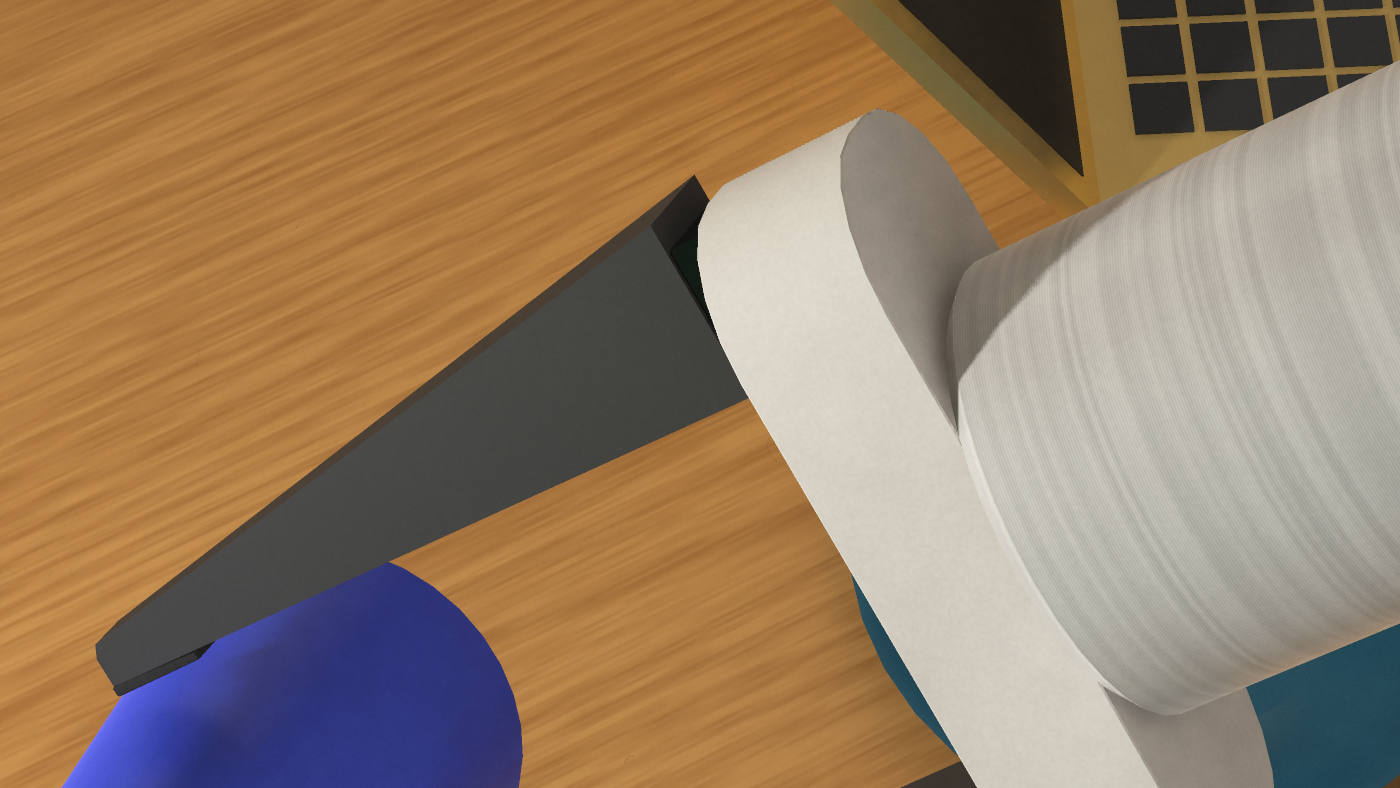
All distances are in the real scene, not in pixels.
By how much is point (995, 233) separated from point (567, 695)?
18.0 centimetres

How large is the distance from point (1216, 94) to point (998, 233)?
71 mm

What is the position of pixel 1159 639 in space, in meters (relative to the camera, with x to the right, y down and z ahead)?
(0.063, 0.034, 0.587)

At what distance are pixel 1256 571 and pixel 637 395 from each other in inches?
3.83

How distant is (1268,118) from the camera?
1.154m

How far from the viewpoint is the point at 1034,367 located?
0.584m

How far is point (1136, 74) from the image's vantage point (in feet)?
3.803

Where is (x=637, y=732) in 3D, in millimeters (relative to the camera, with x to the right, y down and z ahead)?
(-16, 85, 1071)

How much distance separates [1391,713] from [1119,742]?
0.475m

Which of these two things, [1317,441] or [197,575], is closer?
[1317,441]

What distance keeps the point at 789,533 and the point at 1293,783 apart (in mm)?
146

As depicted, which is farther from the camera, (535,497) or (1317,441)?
(535,497)

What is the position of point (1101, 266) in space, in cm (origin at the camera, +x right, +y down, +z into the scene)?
(5.5, -1.8, 58.6)

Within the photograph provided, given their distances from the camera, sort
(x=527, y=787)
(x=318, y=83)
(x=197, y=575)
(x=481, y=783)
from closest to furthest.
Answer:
(x=197, y=575)
(x=481, y=783)
(x=527, y=787)
(x=318, y=83)

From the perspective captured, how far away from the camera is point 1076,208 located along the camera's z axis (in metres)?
1.130

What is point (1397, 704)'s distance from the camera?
41.86 inches

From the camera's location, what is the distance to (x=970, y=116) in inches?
42.86

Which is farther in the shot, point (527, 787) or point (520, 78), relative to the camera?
point (520, 78)

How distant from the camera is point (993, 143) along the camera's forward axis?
3.609 feet

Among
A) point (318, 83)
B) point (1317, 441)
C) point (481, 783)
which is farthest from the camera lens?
point (318, 83)

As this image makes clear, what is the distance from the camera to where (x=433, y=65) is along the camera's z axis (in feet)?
3.845

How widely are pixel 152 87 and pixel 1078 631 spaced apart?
62.5cm

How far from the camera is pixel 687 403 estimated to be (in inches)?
24.29
